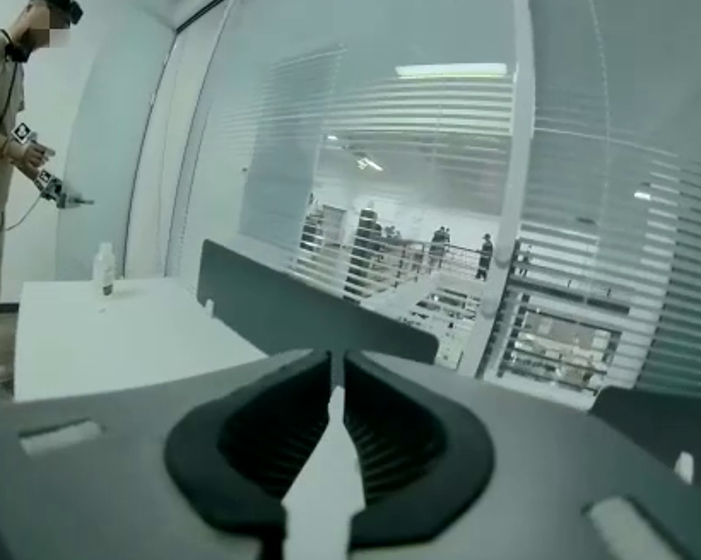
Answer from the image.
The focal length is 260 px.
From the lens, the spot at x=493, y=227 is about 16.8in away.
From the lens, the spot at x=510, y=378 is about 16.9in away.
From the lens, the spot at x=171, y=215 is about 38.6in away.
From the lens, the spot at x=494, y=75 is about 14.9in away.
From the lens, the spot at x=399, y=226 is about 20.4in away.
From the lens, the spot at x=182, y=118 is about 39.2in away.
